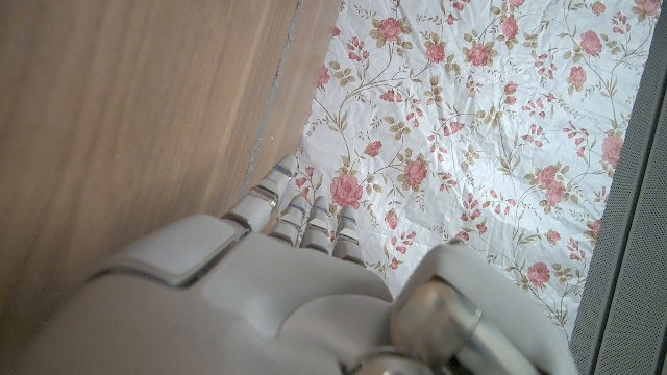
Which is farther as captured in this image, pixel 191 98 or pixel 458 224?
pixel 458 224

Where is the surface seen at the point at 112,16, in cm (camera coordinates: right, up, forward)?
(-9.0, 6.6, 9.2)

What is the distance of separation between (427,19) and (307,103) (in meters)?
0.37

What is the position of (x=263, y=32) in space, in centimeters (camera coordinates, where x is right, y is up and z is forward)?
(-7.0, 14.1, 21.7)

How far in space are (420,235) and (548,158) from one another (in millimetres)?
385

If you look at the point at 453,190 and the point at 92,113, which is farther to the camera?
the point at 453,190

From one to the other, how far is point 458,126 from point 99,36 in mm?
644

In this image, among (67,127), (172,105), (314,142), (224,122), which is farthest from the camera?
(314,142)

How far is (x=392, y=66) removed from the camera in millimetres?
570

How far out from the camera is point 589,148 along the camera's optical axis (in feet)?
1.99

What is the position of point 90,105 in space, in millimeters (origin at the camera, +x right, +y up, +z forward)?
(-100, 34, 94)

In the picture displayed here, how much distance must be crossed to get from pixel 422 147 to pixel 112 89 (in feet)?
1.87

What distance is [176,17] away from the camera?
121mm

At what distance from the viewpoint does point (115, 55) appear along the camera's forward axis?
97 mm

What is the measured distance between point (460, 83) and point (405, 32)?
178mm

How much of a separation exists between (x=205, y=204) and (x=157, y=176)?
0.07m

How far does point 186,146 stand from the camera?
0.519ft

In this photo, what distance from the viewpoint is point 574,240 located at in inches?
23.74

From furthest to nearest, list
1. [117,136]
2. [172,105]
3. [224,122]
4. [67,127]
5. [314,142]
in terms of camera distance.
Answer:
[314,142] → [224,122] → [172,105] → [117,136] → [67,127]

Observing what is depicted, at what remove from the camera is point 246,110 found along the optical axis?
230 mm

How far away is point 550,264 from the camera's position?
59.6cm

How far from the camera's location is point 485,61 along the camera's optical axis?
58.5 centimetres
